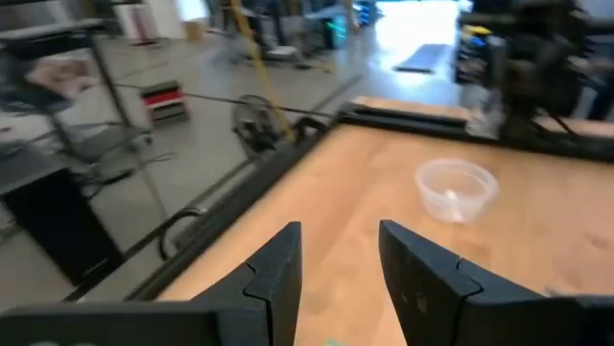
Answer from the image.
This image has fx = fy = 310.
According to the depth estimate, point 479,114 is 0.6 m from the camera.
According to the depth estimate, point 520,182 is 0.5 m from the camera.
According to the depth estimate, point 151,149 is 2.7 m from the camera.
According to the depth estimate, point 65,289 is 1.4 m from the camera.
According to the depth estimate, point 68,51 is 2.3 m from the camera.
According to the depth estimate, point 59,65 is 2.5 m from the camera.
